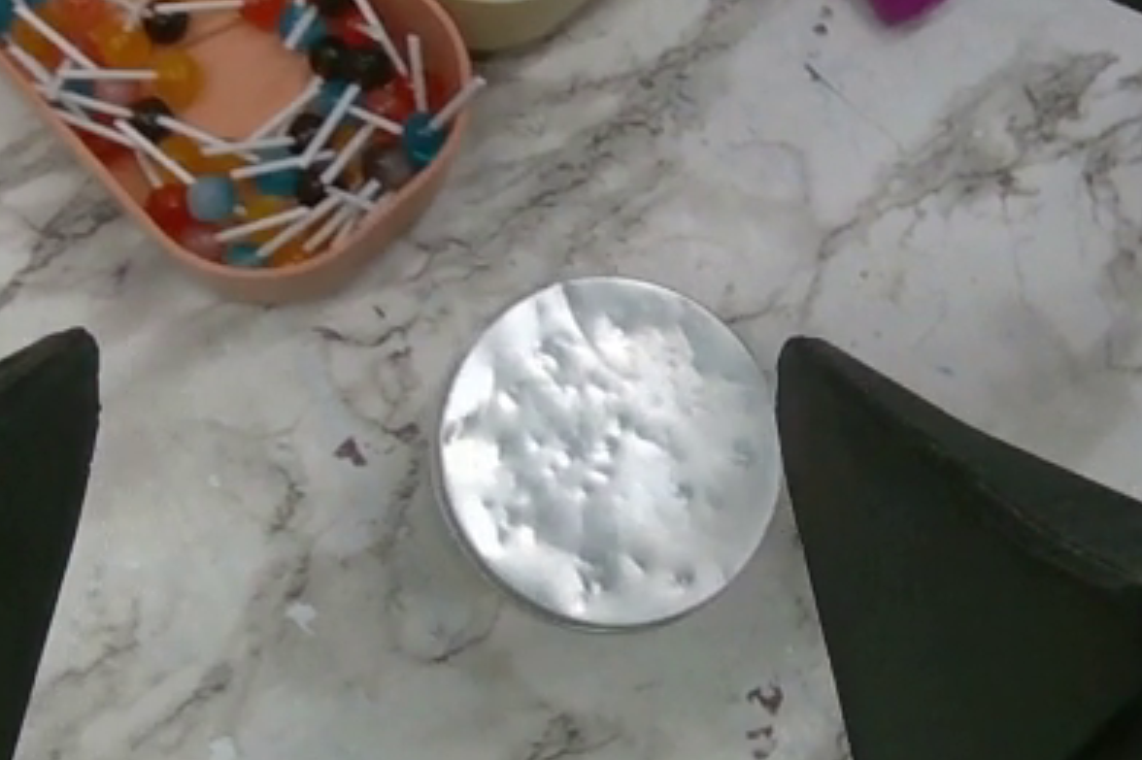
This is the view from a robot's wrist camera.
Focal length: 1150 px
For a 0.2 m opening, is the silver tin narrow enough? Return a boolean.
True
Camera-to-silver tin range? [meters] Answer in a sentence.
It's about 0.269 m away.
